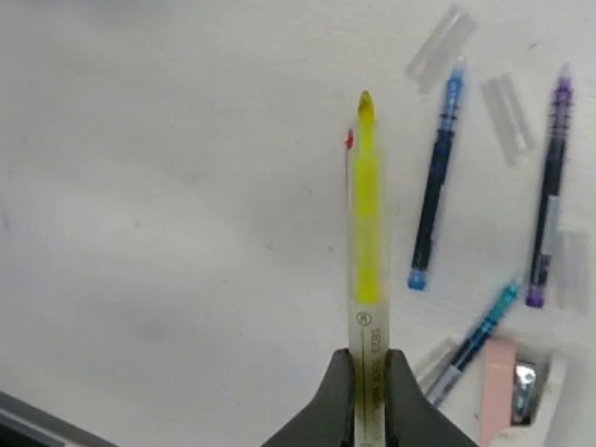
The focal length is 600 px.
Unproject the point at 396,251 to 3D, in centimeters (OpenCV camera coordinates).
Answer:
(5.4, 1.5, 32.0)

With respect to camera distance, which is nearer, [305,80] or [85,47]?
[305,80]

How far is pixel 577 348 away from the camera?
291mm

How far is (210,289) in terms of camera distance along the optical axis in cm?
36.0

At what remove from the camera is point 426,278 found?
31.5 cm

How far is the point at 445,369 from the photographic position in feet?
1.033

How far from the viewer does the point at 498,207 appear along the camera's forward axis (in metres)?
0.300

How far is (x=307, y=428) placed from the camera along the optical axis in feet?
0.310

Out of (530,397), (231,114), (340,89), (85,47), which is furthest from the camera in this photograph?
(85,47)

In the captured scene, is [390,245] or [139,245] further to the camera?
[139,245]

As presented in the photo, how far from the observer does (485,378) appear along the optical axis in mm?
288

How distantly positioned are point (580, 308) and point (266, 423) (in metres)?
0.194

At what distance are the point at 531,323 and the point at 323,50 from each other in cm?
18.2

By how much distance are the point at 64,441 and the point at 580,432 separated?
325 mm

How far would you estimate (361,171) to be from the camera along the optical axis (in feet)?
0.397

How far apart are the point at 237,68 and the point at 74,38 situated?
0.104 m

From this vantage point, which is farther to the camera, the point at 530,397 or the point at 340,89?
the point at 340,89

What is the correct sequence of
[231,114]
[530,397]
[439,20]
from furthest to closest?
[231,114] > [439,20] > [530,397]

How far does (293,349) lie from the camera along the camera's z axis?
34.6cm

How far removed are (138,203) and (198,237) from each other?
0.142 ft

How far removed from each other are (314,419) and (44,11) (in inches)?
14.01

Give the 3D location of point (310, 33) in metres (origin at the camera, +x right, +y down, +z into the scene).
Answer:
(0.007, -0.100, 0.327)

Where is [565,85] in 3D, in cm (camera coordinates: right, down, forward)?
(13.1, -6.8, 28.2)
